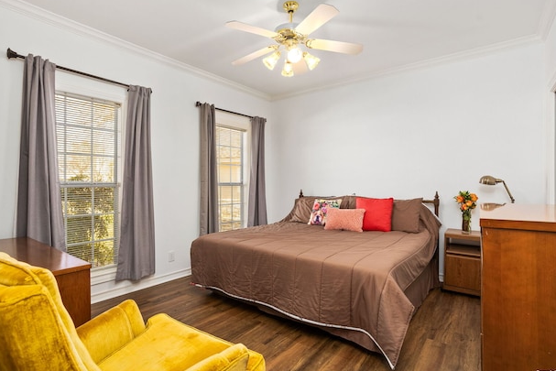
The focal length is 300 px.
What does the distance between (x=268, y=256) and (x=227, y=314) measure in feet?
2.29

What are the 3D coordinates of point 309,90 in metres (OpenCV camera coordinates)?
(0.48, -1.48, 4.66)

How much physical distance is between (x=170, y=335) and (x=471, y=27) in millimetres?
3502

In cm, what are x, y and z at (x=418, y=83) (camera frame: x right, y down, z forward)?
(175, -127, 373)

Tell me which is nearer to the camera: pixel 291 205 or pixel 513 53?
pixel 513 53

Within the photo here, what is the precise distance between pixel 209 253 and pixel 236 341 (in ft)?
3.07

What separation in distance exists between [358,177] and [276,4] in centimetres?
248

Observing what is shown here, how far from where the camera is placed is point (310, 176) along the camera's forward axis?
15.3ft

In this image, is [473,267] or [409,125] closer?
[473,267]

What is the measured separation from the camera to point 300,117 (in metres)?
4.79

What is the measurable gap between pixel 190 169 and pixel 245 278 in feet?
5.93

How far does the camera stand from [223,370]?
39.9 inches

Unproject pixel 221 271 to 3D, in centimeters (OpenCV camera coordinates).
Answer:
(-54, 82, 285)

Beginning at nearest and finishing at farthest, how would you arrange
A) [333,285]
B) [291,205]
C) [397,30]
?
[333,285], [397,30], [291,205]

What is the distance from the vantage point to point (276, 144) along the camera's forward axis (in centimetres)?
510

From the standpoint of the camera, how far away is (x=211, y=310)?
9.07ft

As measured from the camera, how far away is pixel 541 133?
3.01 metres

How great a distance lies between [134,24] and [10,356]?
2.94 meters

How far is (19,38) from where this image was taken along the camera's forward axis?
8.34ft

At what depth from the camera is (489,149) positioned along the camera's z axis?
129 inches

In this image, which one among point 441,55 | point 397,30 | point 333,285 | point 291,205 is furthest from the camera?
point 291,205

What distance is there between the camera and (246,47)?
10.8 feet
